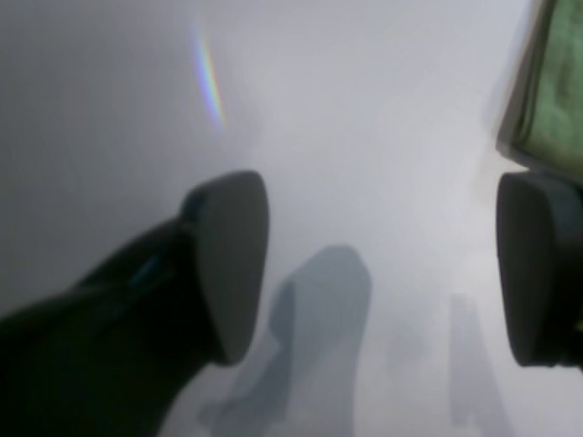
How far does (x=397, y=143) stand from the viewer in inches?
7.43

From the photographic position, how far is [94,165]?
0.646 feet

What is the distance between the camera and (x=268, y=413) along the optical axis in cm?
17.7

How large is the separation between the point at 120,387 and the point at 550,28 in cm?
21.2

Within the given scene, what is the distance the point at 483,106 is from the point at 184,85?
0.413 feet

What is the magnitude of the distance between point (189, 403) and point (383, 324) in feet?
0.26

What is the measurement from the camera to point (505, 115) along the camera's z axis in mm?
187

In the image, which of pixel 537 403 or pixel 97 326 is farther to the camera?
pixel 537 403

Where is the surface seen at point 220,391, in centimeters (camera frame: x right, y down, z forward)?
(-2.5, 6.5, 18.0)

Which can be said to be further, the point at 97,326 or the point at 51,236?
the point at 51,236

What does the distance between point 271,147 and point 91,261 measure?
0.261 ft

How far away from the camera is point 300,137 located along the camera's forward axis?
19.2cm

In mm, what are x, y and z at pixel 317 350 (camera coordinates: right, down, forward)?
(11, 51, 179)

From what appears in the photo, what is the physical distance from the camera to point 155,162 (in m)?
0.20

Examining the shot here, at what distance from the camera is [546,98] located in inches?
7.23

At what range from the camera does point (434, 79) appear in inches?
7.54

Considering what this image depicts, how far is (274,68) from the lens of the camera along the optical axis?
19.8cm

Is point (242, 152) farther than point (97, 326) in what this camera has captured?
Yes

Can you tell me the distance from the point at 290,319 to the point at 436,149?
0.303ft

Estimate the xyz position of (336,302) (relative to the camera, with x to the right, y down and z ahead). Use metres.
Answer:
(0.018, 0.033, 0.181)

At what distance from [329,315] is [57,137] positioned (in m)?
0.13
